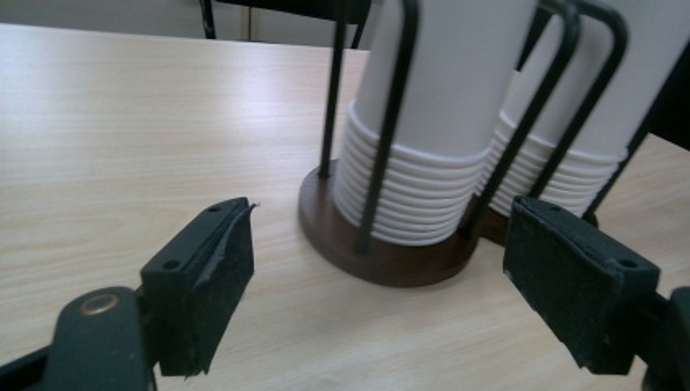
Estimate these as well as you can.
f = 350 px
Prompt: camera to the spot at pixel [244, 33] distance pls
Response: 1447 mm

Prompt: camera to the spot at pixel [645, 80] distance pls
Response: 170 mm

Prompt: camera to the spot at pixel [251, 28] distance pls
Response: 1445 mm

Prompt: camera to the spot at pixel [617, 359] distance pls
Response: 67 mm

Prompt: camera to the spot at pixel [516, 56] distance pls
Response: 146 mm

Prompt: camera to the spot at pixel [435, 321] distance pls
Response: 163 mm

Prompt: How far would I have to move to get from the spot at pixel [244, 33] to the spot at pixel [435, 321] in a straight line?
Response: 1543 mm

